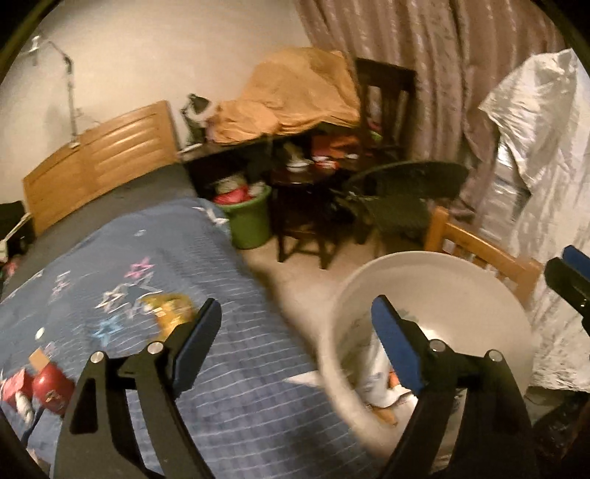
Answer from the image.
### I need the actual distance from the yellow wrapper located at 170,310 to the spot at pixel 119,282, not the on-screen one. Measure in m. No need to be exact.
0.24 m

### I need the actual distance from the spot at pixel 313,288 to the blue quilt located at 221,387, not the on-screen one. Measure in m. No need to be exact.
0.87 m

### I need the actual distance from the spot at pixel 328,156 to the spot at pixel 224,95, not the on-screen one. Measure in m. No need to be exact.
1.06 m

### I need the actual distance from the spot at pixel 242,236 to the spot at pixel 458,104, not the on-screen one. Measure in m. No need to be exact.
1.35 m

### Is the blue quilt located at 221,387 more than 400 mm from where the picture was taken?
nope

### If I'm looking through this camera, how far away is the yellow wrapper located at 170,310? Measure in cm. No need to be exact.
23 cm

